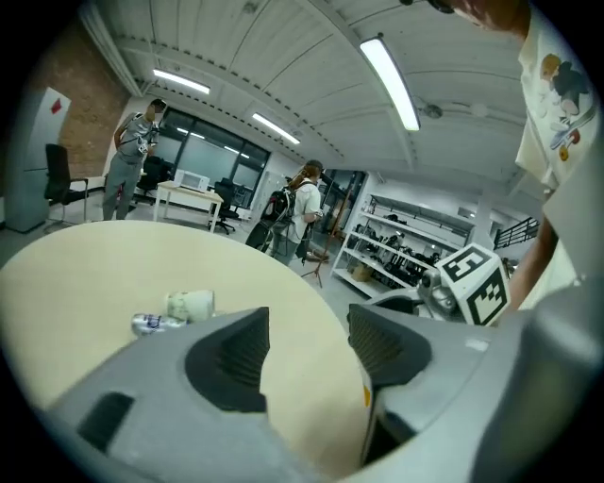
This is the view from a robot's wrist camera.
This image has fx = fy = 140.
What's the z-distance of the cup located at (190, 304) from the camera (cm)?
Somewhere near 19.6 centimetres.

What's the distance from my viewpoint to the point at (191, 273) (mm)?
Roughly 329 millimetres from the viewpoint.

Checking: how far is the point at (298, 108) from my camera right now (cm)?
The camera is 213.9 centimetres from the point at (298, 108).

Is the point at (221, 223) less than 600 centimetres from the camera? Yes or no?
yes

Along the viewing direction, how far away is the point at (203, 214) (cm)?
Roughly 339.0 centimetres from the viewpoint.

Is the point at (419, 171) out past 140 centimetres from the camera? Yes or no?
yes

